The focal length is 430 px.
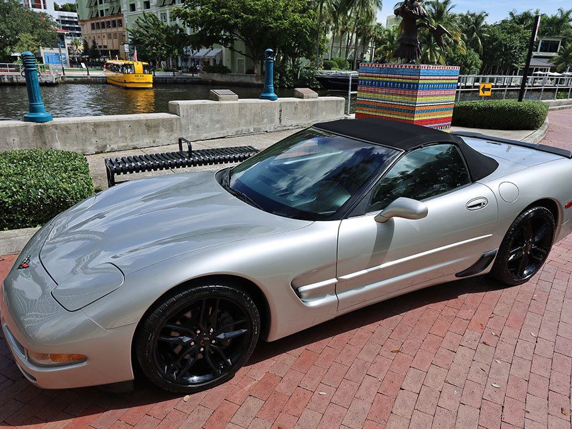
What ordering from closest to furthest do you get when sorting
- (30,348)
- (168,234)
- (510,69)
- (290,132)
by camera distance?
(30,348) → (168,234) → (290,132) → (510,69)

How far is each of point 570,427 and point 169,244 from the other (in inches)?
96.9

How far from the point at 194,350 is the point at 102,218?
3.79 ft

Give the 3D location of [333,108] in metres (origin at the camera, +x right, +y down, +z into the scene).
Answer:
(1.27, -2.84, 11.64)

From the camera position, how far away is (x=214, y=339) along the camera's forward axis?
249cm

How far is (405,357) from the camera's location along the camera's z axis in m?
2.95

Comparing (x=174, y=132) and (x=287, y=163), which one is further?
(x=174, y=132)

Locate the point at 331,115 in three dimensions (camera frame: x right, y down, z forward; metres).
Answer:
(1.24, -2.69, 11.69)

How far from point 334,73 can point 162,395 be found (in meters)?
46.2

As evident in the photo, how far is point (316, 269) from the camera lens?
266cm

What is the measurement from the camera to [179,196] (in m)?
3.20

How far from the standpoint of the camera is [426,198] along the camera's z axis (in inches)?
124

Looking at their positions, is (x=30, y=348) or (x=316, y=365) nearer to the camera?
(x=30, y=348)

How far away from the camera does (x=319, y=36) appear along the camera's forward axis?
53.9 metres

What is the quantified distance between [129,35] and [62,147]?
262ft

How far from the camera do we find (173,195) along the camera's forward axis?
323 centimetres

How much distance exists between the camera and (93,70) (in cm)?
6701

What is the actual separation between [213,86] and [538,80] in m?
35.5

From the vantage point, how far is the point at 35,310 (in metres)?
2.21

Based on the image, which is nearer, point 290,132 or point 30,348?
point 30,348

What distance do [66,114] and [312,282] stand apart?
88.0ft

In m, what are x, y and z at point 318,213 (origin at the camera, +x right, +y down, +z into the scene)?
(0.21, 0.00, 2.81)

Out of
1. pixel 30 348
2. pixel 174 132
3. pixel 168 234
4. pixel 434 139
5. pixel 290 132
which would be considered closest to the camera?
pixel 30 348
